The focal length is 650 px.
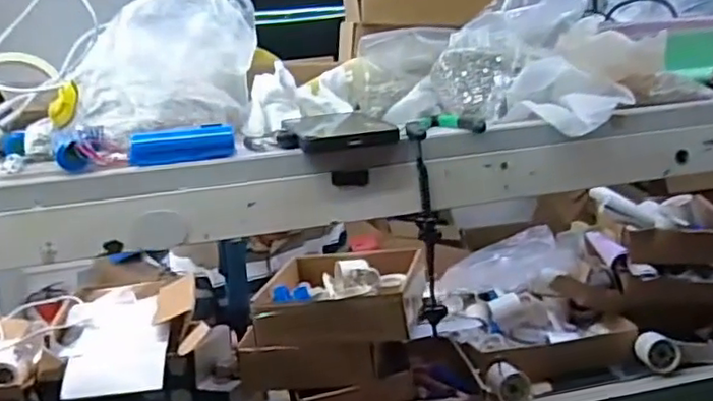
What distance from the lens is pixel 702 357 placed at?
114.0 cm

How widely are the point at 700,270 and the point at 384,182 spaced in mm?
939

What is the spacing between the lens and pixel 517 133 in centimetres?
49.9

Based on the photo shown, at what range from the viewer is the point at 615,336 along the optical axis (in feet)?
3.666

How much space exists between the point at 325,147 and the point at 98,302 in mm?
768

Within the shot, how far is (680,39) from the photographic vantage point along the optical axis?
0.650m

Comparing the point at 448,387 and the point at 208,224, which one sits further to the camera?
the point at 448,387

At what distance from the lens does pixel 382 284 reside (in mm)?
1035

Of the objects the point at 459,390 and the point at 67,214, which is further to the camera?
the point at 459,390

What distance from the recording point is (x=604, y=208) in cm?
118.8

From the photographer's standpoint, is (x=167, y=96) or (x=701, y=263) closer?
(x=167, y=96)

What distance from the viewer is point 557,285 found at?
1200mm

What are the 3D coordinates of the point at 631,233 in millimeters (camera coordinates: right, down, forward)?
(500, 60, 1169)

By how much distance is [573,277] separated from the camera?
1183 millimetres

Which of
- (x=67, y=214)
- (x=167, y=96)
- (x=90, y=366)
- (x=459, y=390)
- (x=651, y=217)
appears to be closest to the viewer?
(x=67, y=214)

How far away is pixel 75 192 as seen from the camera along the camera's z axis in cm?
45.6

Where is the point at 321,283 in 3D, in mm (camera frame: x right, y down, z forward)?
(-58, 140, 1097)

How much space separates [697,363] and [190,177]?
104.1cm

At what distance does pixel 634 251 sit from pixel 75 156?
1038 millimetres

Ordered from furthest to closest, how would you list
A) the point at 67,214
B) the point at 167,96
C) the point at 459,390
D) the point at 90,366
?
1. the point at 459,390
2. the point at 90,366
3. the point at 167,96
4. the point at 67,214

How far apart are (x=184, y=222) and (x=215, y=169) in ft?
0.145

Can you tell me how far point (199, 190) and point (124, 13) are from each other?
0.569 ft

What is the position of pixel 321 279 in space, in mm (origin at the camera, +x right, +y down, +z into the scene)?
(-59, 134, 1102)
